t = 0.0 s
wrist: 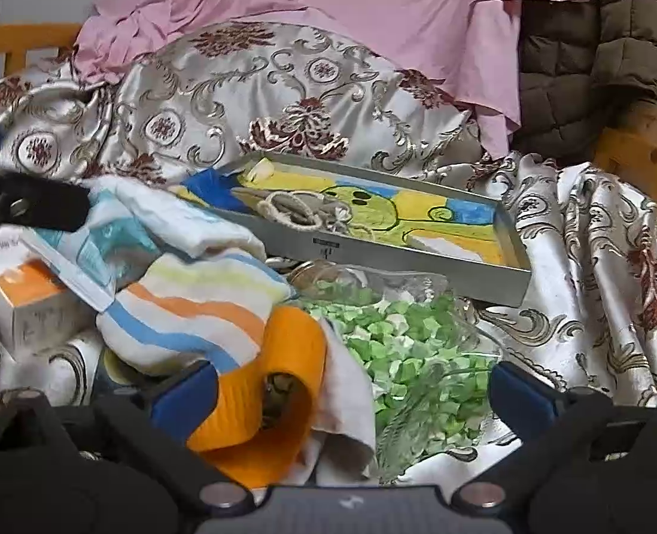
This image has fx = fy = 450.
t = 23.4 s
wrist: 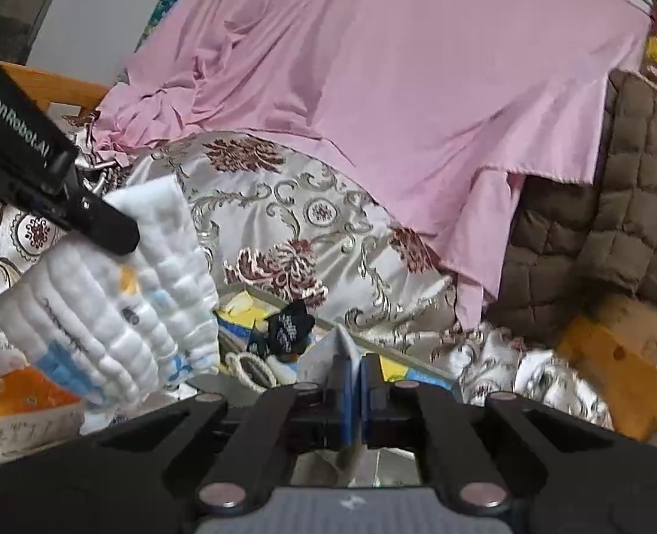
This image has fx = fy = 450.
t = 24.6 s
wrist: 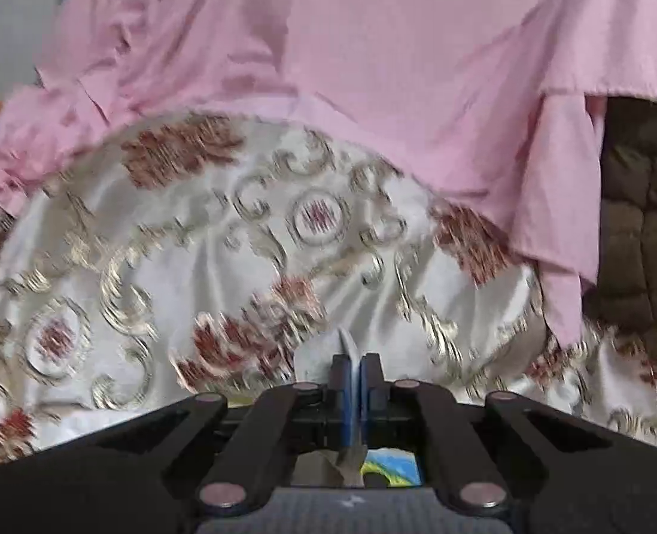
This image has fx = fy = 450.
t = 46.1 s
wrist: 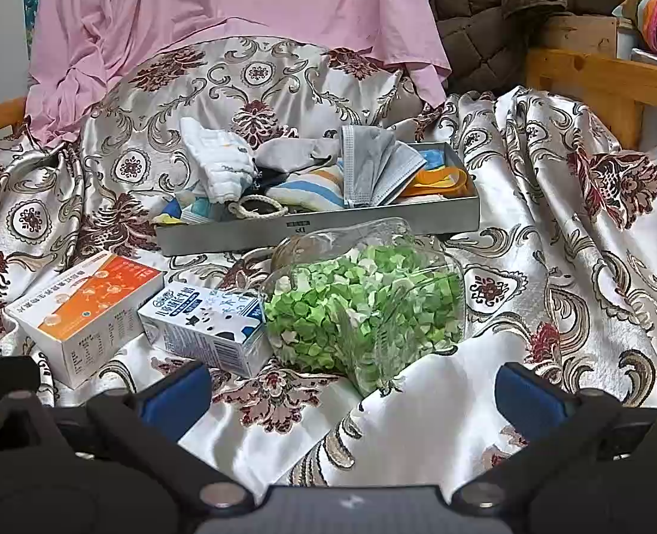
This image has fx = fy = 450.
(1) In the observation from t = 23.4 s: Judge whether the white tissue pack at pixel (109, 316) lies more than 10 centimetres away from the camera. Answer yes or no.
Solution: yes
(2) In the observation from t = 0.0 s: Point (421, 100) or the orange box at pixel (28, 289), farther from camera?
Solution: point (421, 100)
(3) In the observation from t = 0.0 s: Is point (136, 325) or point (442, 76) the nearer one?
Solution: point (136, 325)
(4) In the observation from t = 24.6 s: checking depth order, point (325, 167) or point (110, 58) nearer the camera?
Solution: point (325, 167)
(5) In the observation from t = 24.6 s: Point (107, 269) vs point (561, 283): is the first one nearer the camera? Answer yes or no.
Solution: yes
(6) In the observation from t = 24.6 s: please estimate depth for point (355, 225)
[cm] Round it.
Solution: roughly 47 centimetres
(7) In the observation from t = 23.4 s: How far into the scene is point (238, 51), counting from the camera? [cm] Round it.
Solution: roughly 111 centimetres
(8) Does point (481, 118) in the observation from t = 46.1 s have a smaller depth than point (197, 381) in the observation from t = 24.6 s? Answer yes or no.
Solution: no
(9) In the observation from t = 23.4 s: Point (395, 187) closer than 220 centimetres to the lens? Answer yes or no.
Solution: yes
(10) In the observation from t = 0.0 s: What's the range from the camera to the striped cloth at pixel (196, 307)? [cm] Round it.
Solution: roughly 24 centimetres
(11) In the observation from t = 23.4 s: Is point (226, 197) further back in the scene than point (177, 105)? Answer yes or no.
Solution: no
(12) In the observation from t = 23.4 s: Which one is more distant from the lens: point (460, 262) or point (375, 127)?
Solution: point (375, 127)
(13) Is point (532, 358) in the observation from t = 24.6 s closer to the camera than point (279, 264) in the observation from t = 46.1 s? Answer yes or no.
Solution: no
